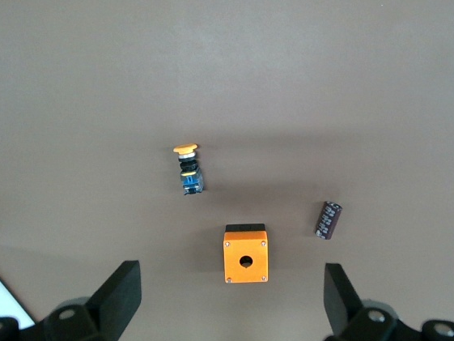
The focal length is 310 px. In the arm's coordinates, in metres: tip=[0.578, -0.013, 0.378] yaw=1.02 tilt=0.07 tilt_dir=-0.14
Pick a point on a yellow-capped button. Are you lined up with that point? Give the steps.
Yellow-capped button: at (183, 149)
Going straight down, the gripper lands at: (241, 151)
Offset right in the picture ≈ -0.094 m
Offset up in the picture ≈ 0.009 m
Picture right, in the arm's axes = (cos(yaw), sin(yaw)) = (cos(1.02), sin(1.02)) = (0.523, 0.852)
Picture up, in the arm's axes = (-sin(yaw), cos(yaw)) = (-0.852, 0.523)
Move = offset right × picture right + offset up × picture up = -0.094 × (0.523, 0.852) + 0.009 × (-0.852, 0.523) = (-0.057, -0.075) m
Goal = tip + move = (0.578, -0.013) + (-0.057, -0.075) = (0.521, -0.088) m
Length of the move = √((-0.057)² + (-0.075)²) = 0.094 m
Lined up (within 0.02 m)? 0.094 ≥ 0.02, so no
